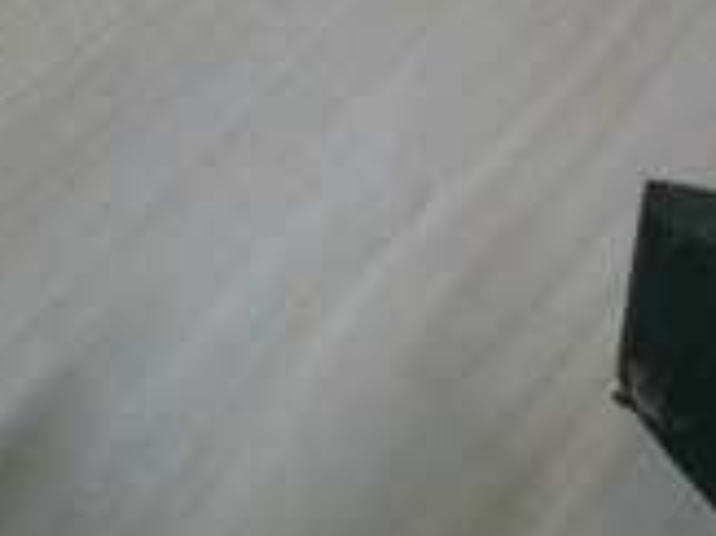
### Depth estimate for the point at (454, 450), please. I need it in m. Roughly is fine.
0.12

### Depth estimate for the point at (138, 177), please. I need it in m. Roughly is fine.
0.14

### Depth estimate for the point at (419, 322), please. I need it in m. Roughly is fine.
0.13

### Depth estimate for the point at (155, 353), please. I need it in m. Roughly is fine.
0.12

